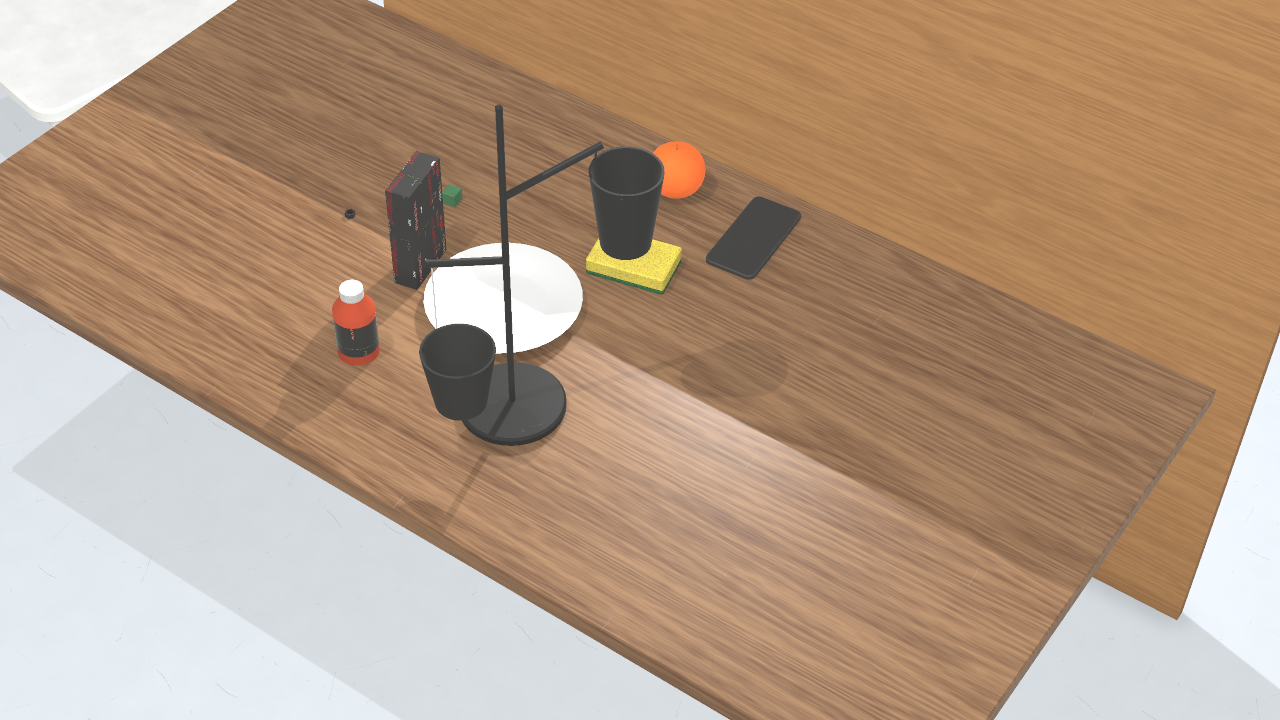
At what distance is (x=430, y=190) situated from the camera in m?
2.582

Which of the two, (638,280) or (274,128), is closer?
(638,280)

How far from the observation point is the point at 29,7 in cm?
350.1

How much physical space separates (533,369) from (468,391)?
215 millimetres

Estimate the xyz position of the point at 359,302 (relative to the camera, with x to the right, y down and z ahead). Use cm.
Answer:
(-35.1, -7.2, 248.4)

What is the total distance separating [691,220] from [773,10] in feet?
1.235

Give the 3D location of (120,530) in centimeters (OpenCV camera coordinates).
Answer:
(-85.6, 28.1, 327.2)

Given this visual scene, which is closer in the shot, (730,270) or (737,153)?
(730,270)

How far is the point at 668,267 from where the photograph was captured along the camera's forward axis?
8.658ft

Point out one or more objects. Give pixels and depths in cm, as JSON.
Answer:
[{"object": "bottle", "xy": [355, 325], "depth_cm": 249.0}, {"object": "sponge", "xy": [639, 270], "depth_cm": 263.4}]

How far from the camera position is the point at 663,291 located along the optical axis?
103.88 inches

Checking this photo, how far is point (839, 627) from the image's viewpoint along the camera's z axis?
2266 millimetres

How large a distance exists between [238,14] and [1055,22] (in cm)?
125.1

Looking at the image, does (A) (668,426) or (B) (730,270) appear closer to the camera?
(A) (668,426)

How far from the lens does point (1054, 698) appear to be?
120.83 inches

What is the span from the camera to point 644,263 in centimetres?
264.4

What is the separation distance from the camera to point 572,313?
258.9 cm

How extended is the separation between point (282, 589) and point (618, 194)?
4.116ft
